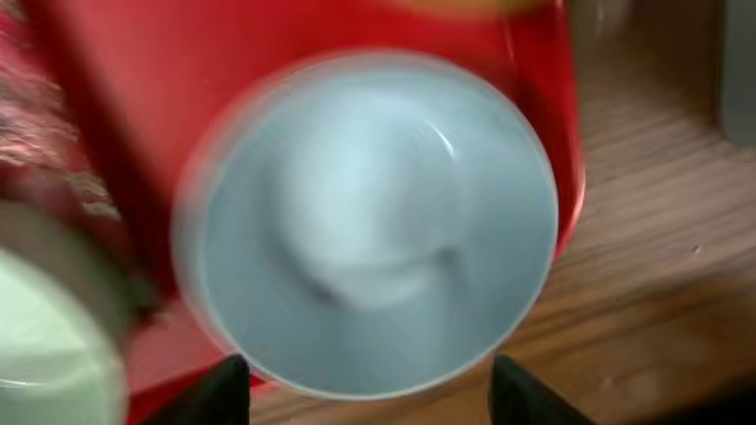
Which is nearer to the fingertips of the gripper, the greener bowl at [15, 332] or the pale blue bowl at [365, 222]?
pale blue bowl
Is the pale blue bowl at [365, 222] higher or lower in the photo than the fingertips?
higher
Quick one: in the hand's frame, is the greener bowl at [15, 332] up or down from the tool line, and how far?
down 4.2 cm
